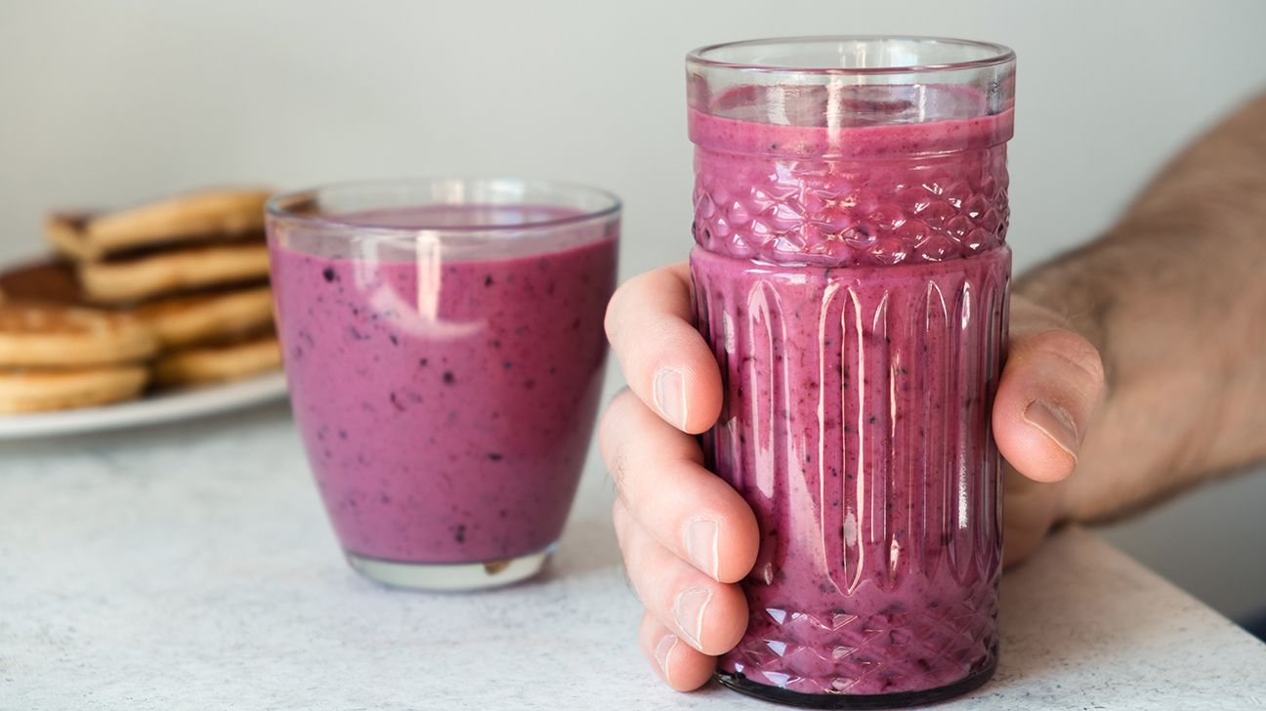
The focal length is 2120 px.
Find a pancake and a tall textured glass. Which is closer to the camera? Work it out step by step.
Pancake: at (158, 223), depth ≈ 83.9 cm
Tall textured glass: at (860, 355), depth ≈ 47.1 cm
Depths: 47.1 < 83.9
Closer to the camera: tall textured glass
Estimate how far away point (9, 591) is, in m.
0.605
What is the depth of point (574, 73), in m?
1.136
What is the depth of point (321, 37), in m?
1.084
